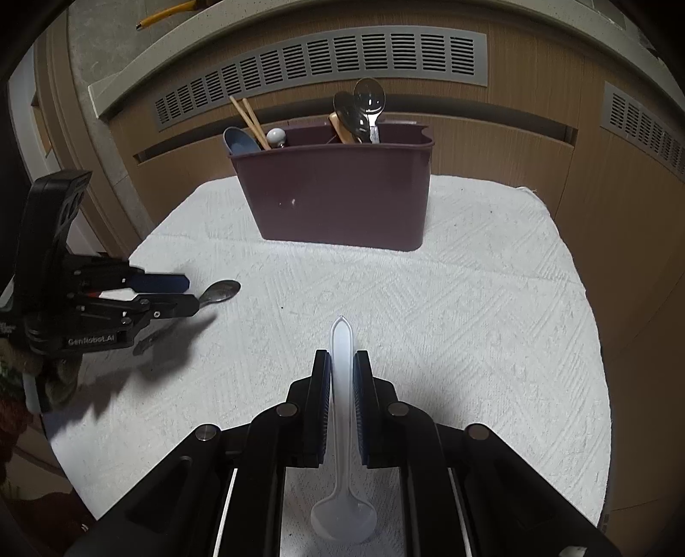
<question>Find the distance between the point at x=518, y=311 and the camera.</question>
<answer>Approx. 0.181 m</answer>
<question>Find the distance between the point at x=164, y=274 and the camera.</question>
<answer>Approx. 0.194 m</answer>
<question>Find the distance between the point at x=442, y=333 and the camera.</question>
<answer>Approx. 0.181 m</answer>
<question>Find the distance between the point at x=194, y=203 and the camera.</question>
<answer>Approx. 0.396 m</answer>
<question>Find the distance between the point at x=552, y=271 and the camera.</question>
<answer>Approx. 0.199 m</answer>
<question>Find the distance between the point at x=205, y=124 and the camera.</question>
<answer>Approx. 0.360 m</answer>
